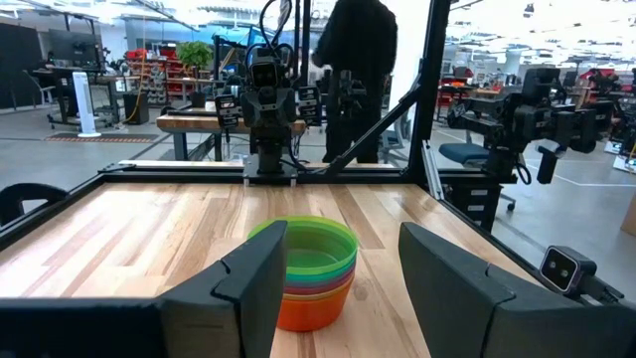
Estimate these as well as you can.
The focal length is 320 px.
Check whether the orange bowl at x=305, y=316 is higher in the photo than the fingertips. no
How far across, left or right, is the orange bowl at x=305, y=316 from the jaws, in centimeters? left by 2.5
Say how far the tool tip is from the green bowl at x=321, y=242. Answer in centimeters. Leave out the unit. 26.0
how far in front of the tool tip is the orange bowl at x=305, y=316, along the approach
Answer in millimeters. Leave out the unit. 155
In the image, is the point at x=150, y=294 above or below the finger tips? below
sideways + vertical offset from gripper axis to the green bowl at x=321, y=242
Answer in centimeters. left by 1.0, down by 13.3
